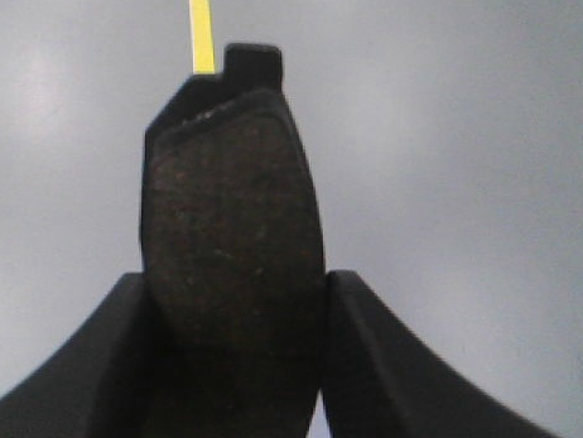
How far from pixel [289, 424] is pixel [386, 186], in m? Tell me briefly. distance from pixel [386, 186] to pixel [289, 424] is roughly 1.342 m
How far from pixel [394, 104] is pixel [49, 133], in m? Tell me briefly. distance from pixel [49, 133] to pixel [394, 104] is roughly 0.848 m
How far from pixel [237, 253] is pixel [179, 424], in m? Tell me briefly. distance from pixel [179, 424] to pixel [237, 253] is roughly 0.034 m
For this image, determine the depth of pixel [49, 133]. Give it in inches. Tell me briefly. The camera sees pixel [49, 133] at a depth of 51.9 in.
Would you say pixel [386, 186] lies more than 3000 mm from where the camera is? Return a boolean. false
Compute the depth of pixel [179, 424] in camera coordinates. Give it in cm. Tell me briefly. From the lens, pixel [179, 424] is about 11.6 cm away.
